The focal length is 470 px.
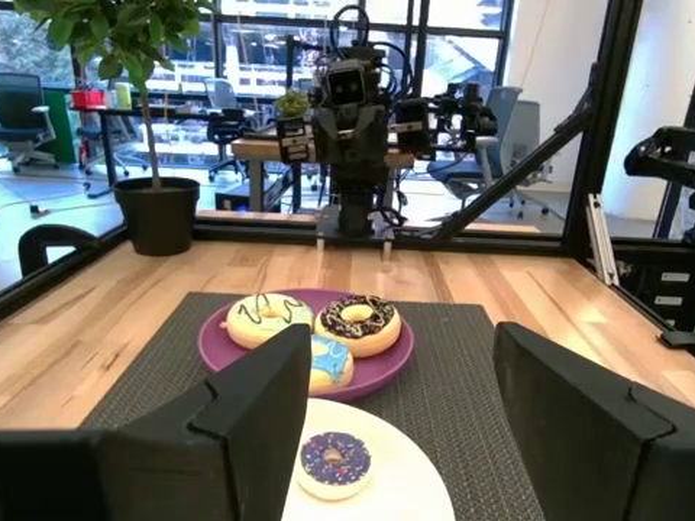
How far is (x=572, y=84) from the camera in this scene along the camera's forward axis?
3775 mm

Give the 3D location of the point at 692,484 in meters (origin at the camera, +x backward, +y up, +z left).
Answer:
(-0.048, -0.024, -0.037)

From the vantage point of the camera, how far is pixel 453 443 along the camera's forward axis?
0.343 m

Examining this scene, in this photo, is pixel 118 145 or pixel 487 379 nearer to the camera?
pixel 487 379

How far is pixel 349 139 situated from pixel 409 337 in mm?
255

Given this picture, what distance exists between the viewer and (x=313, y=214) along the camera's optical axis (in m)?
0.869

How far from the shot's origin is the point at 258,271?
0.653m

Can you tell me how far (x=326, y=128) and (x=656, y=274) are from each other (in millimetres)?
604

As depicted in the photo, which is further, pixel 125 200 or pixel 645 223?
pixel 645 223

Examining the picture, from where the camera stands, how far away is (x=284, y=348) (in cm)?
9.0

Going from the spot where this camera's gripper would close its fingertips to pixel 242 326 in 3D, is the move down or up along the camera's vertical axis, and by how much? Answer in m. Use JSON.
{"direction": "down", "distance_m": 0.041}

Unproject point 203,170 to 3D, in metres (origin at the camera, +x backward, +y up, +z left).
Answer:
(-3.660, 0.697, 1.108)

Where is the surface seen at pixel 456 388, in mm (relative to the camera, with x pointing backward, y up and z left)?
(-409, -113, -97)

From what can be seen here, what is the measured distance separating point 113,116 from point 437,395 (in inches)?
175.78

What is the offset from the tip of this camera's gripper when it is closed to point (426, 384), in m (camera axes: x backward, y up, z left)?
(-0.306, -0.090, -0.057)

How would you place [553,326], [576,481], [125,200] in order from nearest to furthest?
[576,481] → [553,326] → [125,200]

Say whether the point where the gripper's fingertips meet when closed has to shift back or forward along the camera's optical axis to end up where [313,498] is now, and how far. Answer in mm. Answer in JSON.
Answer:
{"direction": "forward", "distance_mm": 180}

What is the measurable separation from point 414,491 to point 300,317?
0.211m

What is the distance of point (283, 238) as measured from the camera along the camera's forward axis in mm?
768

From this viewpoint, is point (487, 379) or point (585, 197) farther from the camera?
point (585, 197)

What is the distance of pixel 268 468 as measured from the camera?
7.7cm

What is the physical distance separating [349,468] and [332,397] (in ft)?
0.237

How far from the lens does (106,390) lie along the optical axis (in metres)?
0.392

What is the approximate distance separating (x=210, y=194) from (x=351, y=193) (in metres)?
2.310

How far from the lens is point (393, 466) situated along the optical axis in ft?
1.001

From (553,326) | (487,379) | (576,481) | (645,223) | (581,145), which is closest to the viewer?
(576,481)

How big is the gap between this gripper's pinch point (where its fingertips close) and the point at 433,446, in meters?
0.265
